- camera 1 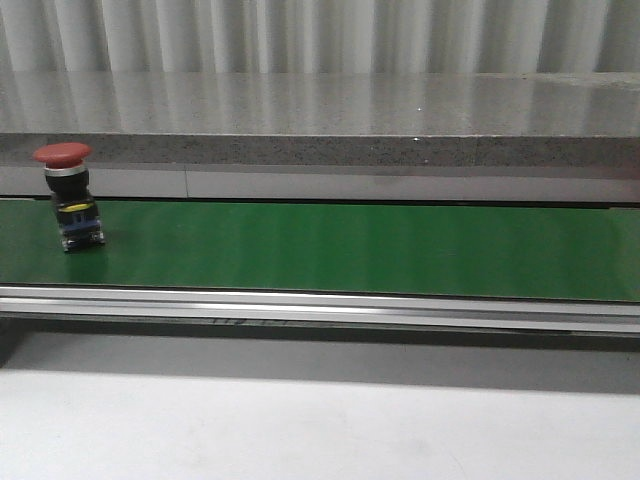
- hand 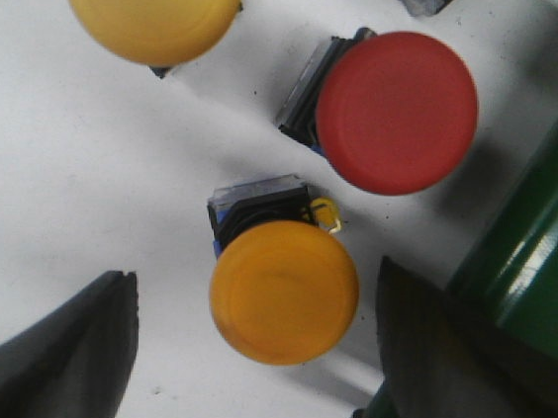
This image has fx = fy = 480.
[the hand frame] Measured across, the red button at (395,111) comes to 3.9 centimeters.
